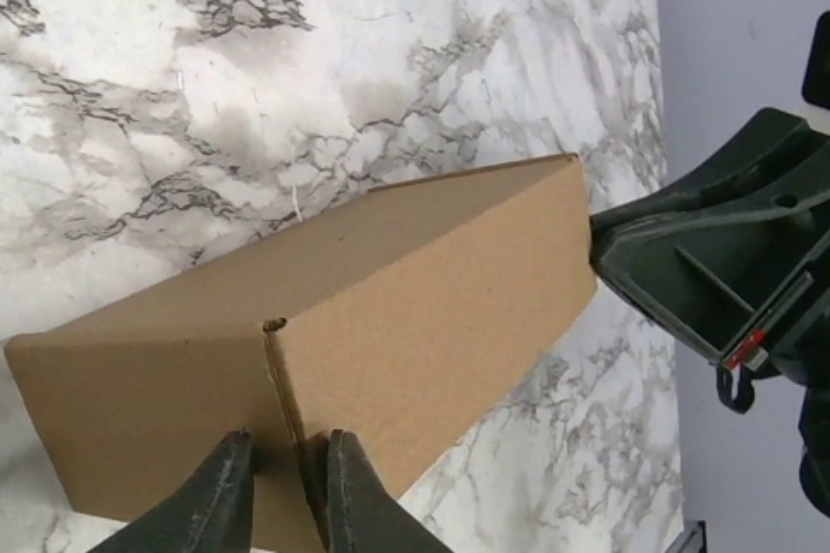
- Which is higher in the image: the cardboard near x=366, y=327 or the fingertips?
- the cardboard near x=366, y=327
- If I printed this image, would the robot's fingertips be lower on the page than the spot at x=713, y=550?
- no
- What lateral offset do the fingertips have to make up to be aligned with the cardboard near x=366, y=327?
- 17 millimetres to the right
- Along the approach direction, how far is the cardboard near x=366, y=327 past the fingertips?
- 22 millimetres
